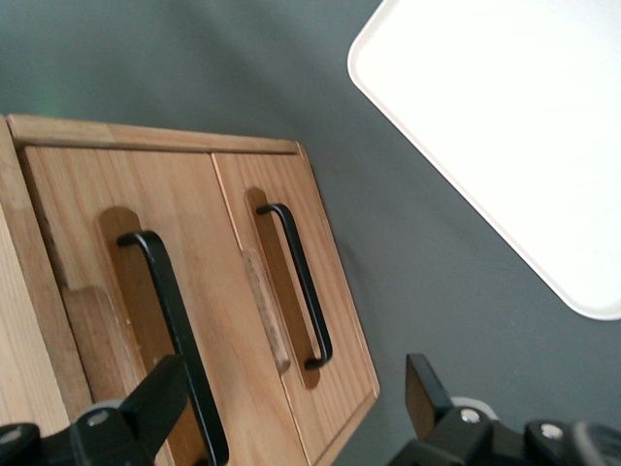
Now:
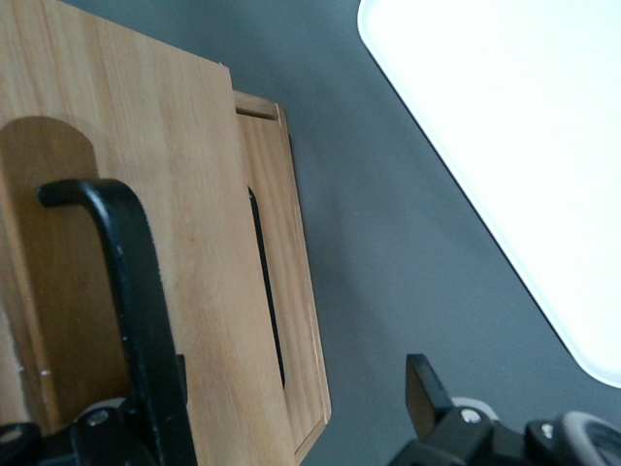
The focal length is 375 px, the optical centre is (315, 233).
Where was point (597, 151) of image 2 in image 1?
[547, 136]
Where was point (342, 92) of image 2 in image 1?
[346, 124]
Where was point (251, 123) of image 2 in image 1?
[280, 160]
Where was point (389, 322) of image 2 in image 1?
[414, 301]
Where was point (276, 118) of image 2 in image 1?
[298, 153]
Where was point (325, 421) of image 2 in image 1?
[375, 395]
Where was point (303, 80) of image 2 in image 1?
[315, 120]
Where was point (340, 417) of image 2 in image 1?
[387, 391]
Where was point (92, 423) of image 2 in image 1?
on the gripper
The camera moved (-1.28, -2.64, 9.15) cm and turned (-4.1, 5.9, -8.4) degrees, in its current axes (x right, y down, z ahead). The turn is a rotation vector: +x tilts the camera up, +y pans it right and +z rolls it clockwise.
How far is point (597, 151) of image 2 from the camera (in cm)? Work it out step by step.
In image 1: (547, 136)
Lens distortion: small
Without the rotation = (547, 136) rotated by (4.1, -5.9, 8.4) degrees = (513, 144)
Shift in x = 513 - 597 = -84 px
Pixels from centre = 513 - 315 = 198 px
Depth = (focal length * move right - pixels from centre * move ahead) / shift = (375 * (-1.28) - 198 * 9.15) / (-84) = (-480 - 1811.7) / (-84) = -2291.7 / (-84) = 27.3 cm
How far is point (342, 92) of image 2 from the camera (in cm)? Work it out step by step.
In image 1: (346, 124)
Lens distortion: small
Without the rotation = (346, 124) rotated by (4.1, -5.9, 8.4) degrees = (326, 98)
Shift in x = 326 - 342 = -16 px
Pixels from centre = 326 - 315 = 11 px
Depth = (focal length * move right - pixels from centre * move ahead) / shift = (375 * (-1.28) - 11 * 9.15) / (-16) = (-480 - 100.65) / (-16) = -580.65 / (-16) = 36.3 cm
